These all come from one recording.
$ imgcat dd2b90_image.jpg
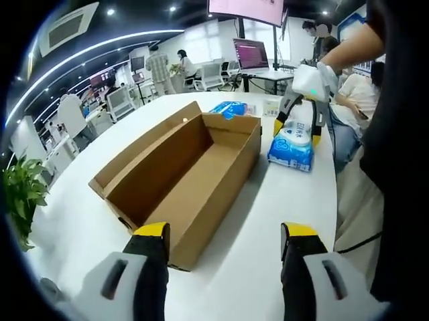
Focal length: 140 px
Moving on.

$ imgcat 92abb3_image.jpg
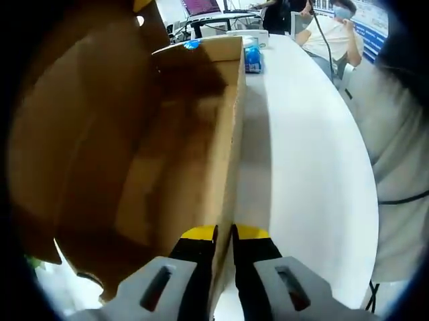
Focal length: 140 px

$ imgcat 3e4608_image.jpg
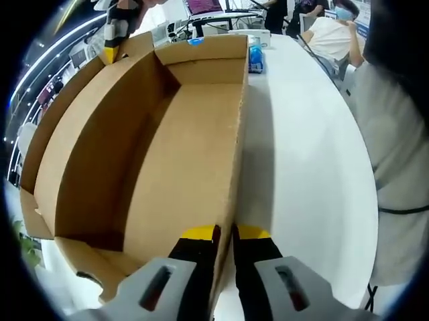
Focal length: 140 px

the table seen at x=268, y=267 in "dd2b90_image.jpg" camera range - 15.4 cm.
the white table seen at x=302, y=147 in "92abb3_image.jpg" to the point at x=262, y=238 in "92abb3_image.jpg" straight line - 11.6 cm.
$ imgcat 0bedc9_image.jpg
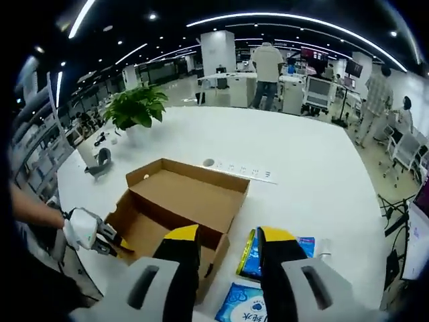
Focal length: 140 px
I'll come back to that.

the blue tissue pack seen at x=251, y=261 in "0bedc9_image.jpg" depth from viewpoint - 21.2 cm.
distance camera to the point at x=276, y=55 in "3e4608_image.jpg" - 27.2 cm.
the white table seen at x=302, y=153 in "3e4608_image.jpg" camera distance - 14.4 cm.
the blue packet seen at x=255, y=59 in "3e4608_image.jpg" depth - 20.1 cm.
